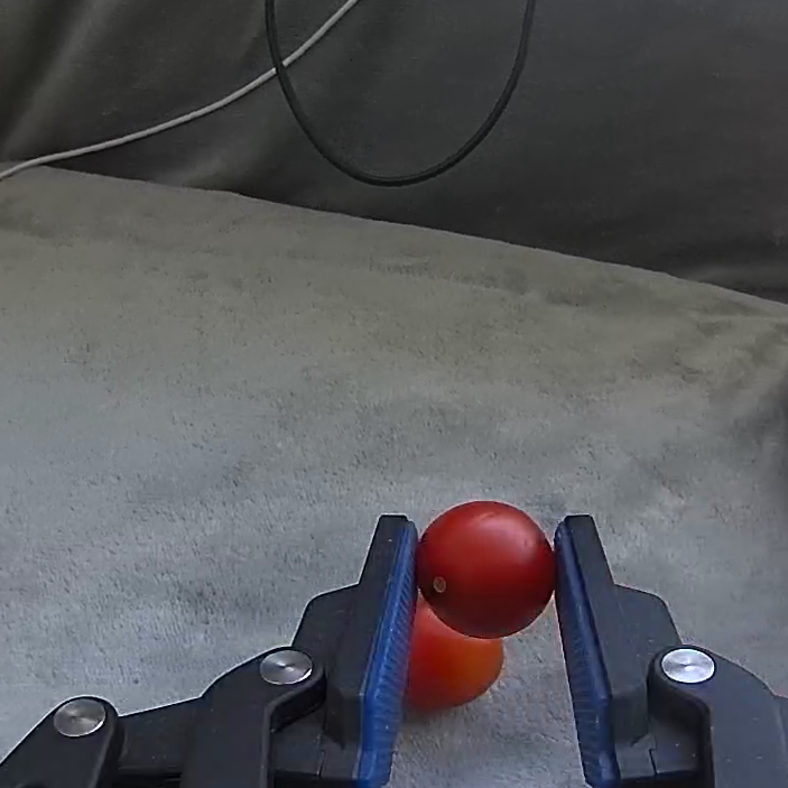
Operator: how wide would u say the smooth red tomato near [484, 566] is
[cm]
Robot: Maybe 2.3 centimeters.
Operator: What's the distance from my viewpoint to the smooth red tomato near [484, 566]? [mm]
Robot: The camera is 113 millimeters from the smooth red tomato near [484, 566].
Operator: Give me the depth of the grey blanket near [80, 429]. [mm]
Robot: 183 millimeters, roughly.
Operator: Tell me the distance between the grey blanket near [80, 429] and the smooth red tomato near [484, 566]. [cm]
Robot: They're about 14.3 centimeters apart.
